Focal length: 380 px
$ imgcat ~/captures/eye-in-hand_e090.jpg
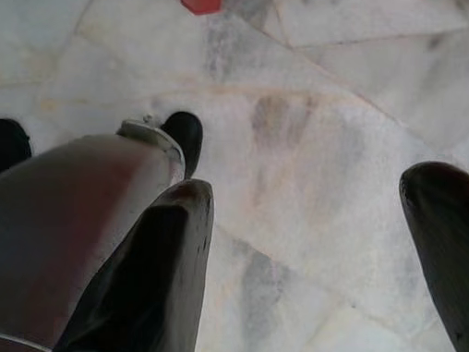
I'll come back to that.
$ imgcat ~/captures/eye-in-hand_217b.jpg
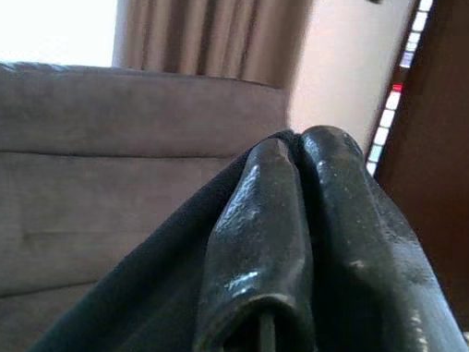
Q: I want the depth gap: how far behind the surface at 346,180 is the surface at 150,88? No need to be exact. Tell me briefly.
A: 81 cm behind.
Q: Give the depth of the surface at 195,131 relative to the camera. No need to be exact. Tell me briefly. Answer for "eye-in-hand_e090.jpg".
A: 62 cm from the camera.
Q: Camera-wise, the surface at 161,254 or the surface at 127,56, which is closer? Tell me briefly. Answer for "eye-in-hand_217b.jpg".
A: the surface at 161,254
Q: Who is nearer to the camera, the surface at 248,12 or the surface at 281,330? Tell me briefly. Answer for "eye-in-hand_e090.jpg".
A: The surface at 248,12 is the nearer one.
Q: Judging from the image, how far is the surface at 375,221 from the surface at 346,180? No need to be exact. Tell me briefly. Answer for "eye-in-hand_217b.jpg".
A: ~1 cm
